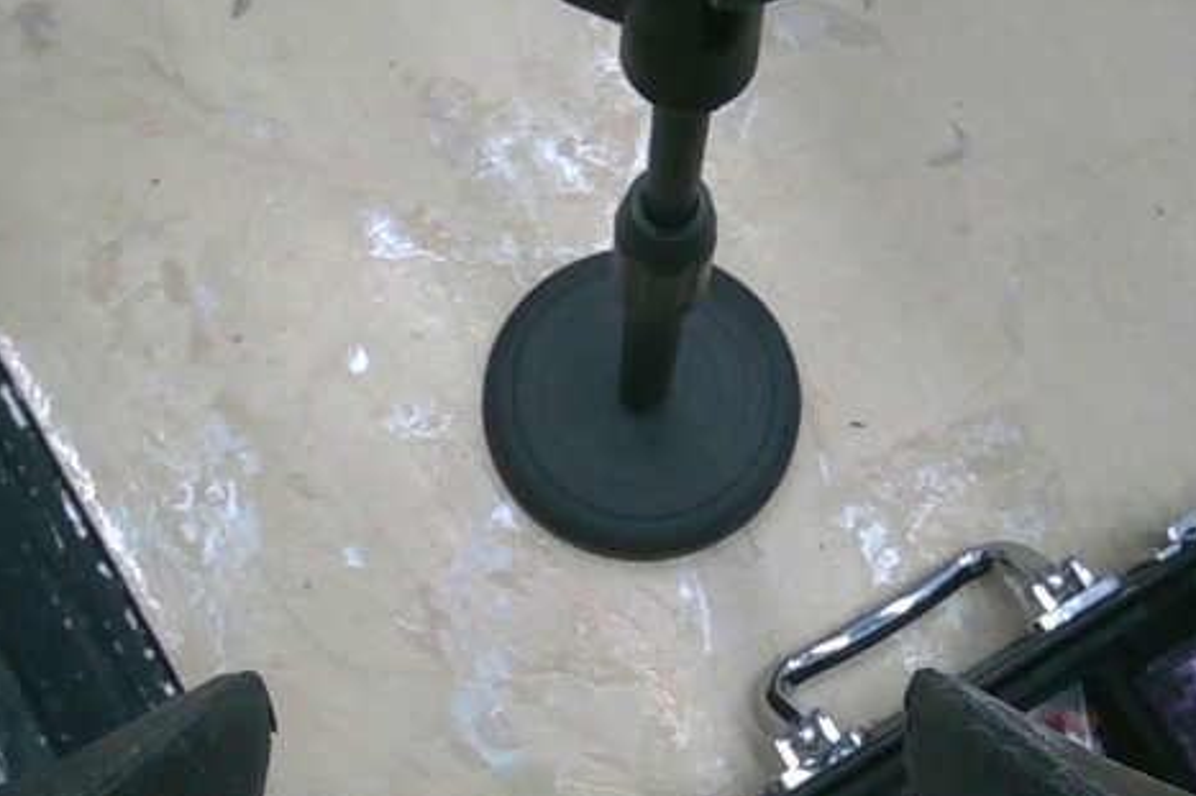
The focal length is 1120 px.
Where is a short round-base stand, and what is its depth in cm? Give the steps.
Pixel: (638, 482)
Endpoints: (484, 386), (795, 434)
Span in pixels = √((795 - 484)² + (434 - 386)²) = 315 px
Physical span ≈ 10.8 cm
Distance = focal length · physical span / span in pixels = 1120 · 10.8 / 315 = 38.4 cm
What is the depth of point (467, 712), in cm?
37.5
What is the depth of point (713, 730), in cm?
37.5
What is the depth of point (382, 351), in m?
0.395
